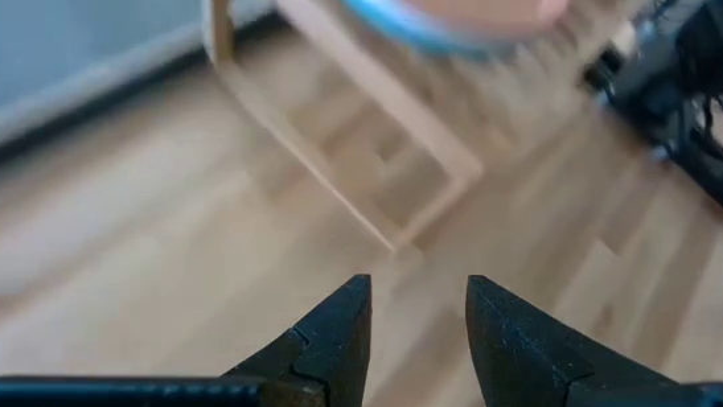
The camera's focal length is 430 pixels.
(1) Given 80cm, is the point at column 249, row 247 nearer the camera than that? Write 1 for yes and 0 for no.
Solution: 1
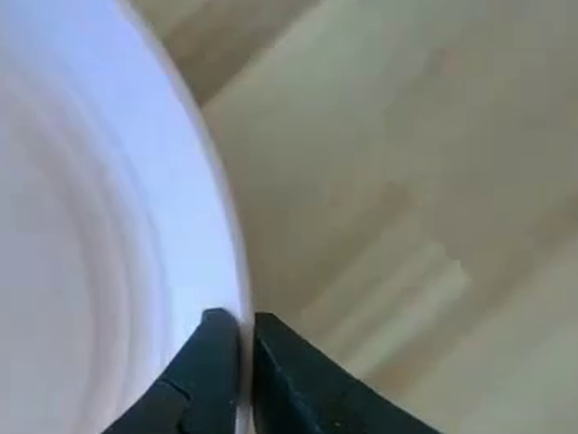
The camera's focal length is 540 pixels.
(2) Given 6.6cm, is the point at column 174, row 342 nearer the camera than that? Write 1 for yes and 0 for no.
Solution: 0
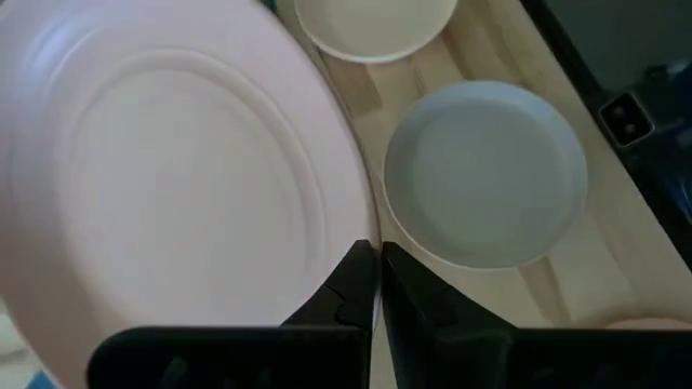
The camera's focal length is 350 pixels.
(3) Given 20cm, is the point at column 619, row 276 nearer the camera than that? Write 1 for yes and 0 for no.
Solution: 0
